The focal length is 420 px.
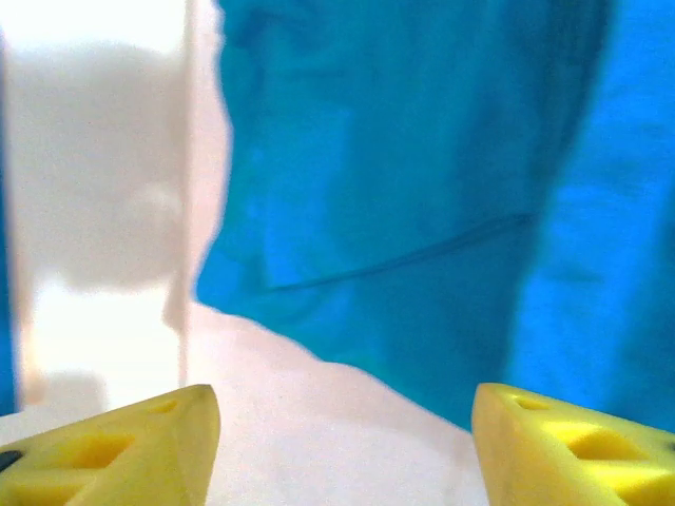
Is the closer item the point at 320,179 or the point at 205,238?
the point at 320,179

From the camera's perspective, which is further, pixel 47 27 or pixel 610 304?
pixel 47 27

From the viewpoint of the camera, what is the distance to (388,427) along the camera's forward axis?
0.20m

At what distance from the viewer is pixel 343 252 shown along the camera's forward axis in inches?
8.16

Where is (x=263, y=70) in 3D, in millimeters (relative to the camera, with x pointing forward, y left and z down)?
(244, 44, -108)

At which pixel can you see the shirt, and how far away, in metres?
(422, 190), 0.171 metres

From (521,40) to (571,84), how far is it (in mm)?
24

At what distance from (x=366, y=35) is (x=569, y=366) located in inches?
6.28

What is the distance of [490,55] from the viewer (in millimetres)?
144

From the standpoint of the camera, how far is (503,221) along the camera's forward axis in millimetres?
146

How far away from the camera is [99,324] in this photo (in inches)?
14.24

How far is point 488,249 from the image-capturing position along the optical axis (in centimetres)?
15.1

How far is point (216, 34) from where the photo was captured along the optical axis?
1.026 ft

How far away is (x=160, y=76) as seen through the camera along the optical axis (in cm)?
36.2

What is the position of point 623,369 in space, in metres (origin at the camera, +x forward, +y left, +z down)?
(0.122, -0.085, 0.035)

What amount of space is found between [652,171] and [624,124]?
0.01 m

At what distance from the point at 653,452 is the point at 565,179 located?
0.08 metres

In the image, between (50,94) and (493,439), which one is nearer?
(493,439)
